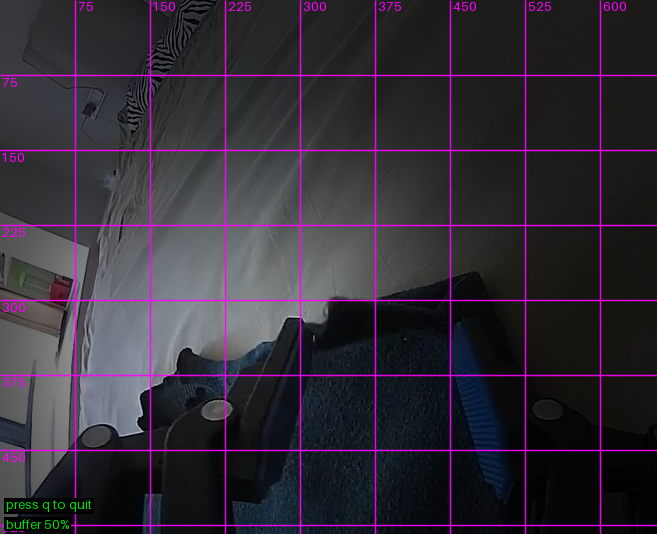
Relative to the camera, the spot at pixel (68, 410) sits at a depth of 1.38 m.
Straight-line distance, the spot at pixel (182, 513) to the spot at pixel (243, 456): 0.02 m.
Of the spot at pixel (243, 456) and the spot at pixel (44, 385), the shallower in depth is the spot at pixel (243, 456).
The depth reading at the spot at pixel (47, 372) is 2.15 m.
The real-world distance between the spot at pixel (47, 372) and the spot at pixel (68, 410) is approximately 1.07 m.
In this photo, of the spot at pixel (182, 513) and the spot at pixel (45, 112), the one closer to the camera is the spot at pixel (182, 513).
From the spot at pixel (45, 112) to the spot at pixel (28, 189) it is 0.42 m.
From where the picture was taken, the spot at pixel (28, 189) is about 1.80 m away.
